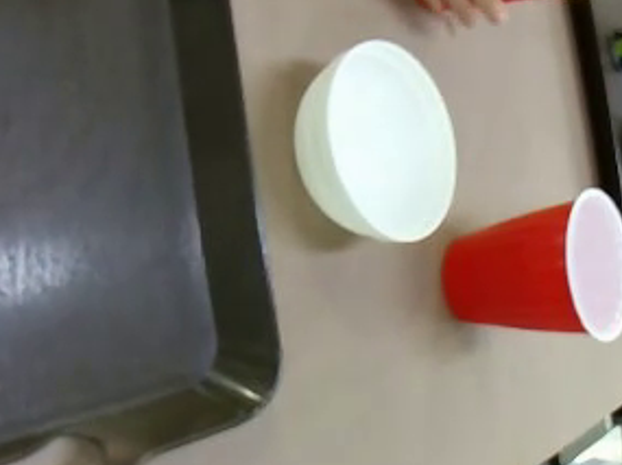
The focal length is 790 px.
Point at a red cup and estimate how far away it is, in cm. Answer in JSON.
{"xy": [548, 269], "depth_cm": 46.1}
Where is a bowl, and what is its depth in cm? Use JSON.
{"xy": [374, 132], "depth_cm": 43.5}
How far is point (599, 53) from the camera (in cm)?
74.3
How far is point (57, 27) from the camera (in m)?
0.329
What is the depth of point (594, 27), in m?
0.750
